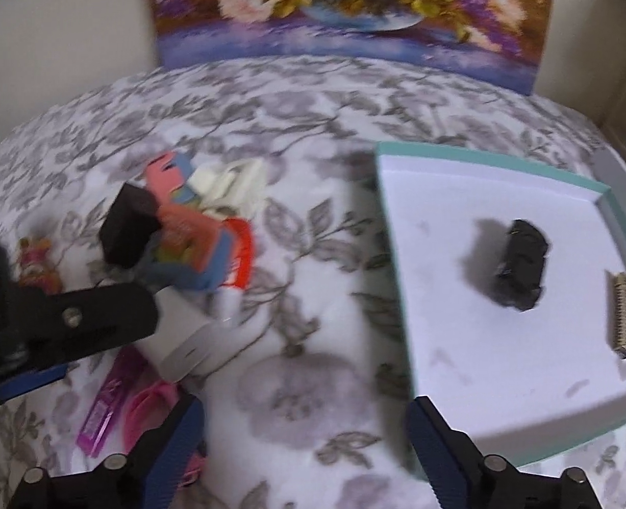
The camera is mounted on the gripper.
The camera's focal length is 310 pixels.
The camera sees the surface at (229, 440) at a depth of 14.8 centimeters.
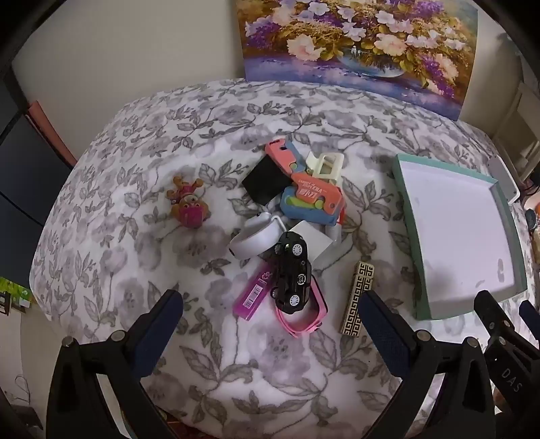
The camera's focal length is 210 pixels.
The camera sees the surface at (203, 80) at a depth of 46.9 centimeters.
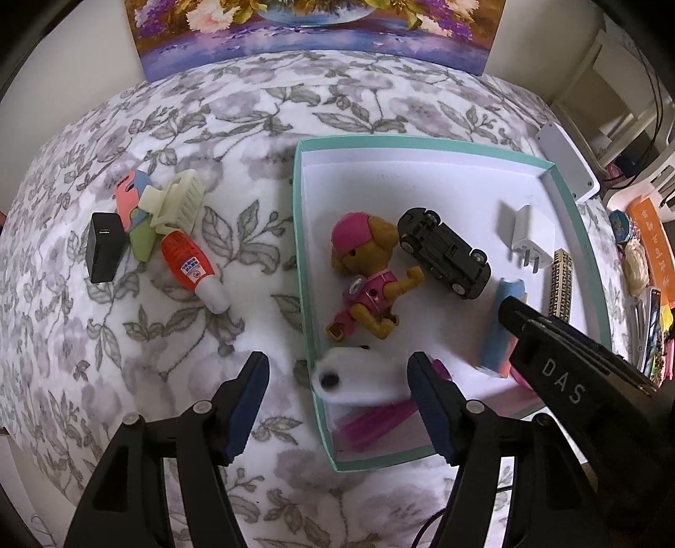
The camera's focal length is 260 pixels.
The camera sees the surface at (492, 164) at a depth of 20.9 centimeters.
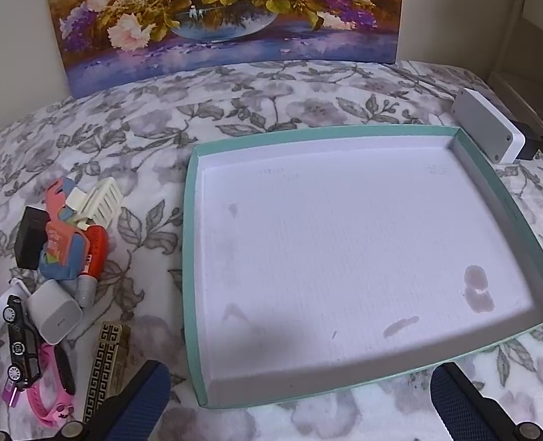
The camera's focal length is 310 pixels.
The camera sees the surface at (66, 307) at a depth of 20.6 centimeters.
